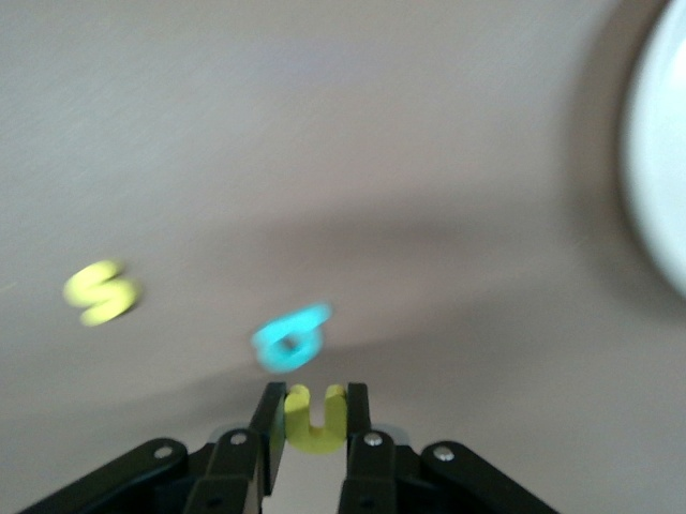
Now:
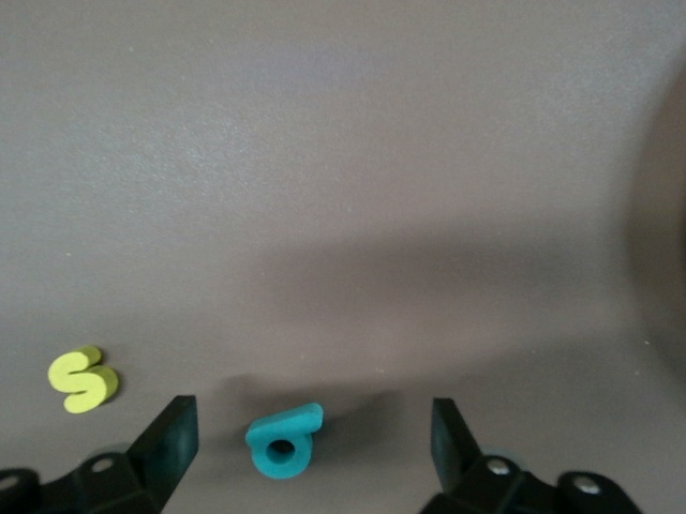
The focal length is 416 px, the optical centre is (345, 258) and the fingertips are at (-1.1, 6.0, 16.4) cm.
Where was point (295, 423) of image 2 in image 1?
[303, 319]
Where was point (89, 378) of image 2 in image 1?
[110, 290]
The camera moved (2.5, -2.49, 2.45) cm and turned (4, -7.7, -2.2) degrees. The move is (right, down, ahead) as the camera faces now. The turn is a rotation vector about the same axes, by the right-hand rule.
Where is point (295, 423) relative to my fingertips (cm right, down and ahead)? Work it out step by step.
In image 1: (303, 319)
Lens distortion: small
With the camera's turn undone = (303, 319) rotated by (-4, 7.7, 2.2) degrees = (356, 348)
Parallax in y = 348 − 423 = -75 px
Pixels from centre = 348 − 258 = 90 px
Depth = (focal length × move down − pixels from centre × move ahead) ÷ parallax = (416 × (-2.49) − 90 × 2.45) ÷ (-75) = (-1035.84 − 220.5) ÷ (-75) = -1256.34 ÷ (-75) = 16.8 cm
Right of the camera = (x − centre x) × depth ÷ focal length = (295 − 345) × 16.8 ÷ 416 = -2.0 cm
Down from the camera = (y − centre y) × depth ÷ focal length = (423 − 258) × 16.8 ÷ 416 = 6.7 cm
From the fingertips = (right, down, depth) − fingertips = (-2.0, 6.7, 16.8) − (-1.1, 6.0, 16.4) = (-0.9, 0.7, 0.4) cm
Is that point where the fingertips would close? yes
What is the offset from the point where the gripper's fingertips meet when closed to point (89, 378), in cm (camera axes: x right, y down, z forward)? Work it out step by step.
In image 1: (110, 290)
Lens distortion: small
With the camera's turn undone = (110, 290) rotated by (-4, 7.7, 2.2) degrees = (176, 309)
Parallax in x = 176 − 89 = 87 px
Pixels from centre = 176 − 345 = -169 px
Depth = (focal length × move right − pixels from centre × move ahead) ÷ parallax = (416 × 2.5 − (-169) × 2.45) ÷ 87 = (1040 − (-414.05)) ÷ 87 = 1454.05 ÷ 87 = 16.7 cm
Right of the camera = (x − centre x) × depth ÷ focal length = (89 − 345) × 16.7 ÷ 416 = -10.3 cm
Down from the camera = (y − centre y) × depth ÷ focal length = (378 − 258) × 16.7 ÷ 416 = 4.8 cm
From the fingertips = (right, down, depth) − fingertips = (-10.3, 4.8, 16.7) − (-1.1, 6.0, 16.4) = (-9.2, -1.2, 0.3) cm
Is that point where the fingertips would close? no
